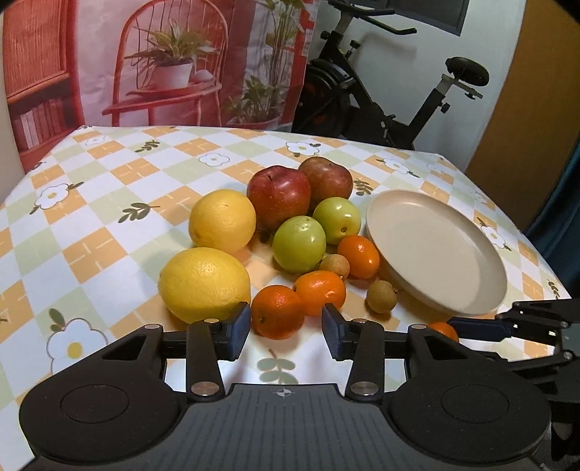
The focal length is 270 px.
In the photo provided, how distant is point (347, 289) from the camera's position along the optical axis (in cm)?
23.7

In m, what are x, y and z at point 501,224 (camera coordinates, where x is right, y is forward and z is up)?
(0.415, 0.397, 0.038)

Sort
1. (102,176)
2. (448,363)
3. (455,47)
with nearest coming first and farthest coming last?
(448,363) < (102,176) < (455,47)

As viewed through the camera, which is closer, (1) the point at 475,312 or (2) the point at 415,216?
(1) the point at 475,312

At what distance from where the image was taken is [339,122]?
1.29 metres

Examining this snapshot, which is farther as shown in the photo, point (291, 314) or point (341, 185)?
point (341, 185)

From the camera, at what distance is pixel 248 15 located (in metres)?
0.73

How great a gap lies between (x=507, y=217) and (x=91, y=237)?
27.46 inches

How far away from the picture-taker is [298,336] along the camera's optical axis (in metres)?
0.20

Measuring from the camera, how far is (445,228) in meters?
0.33

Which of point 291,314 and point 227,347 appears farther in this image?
point 291,314

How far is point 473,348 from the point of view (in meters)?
0.20

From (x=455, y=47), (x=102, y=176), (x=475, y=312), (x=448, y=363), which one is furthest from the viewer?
(x=455, y=47)

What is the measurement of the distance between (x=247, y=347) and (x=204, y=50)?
3.069ft

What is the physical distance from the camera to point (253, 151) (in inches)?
15.94

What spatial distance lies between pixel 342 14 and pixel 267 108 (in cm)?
64.4

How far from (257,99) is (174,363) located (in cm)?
115.0

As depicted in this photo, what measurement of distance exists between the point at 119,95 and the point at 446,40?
149.2 cm

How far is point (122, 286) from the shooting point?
0.644ft

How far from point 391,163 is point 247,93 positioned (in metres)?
0.79

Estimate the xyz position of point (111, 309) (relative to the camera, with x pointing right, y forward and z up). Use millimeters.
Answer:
(-137, 179, -51)

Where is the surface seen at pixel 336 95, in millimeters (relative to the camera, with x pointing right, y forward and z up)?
(259, 1191, 740)

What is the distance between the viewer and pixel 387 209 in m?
0.32
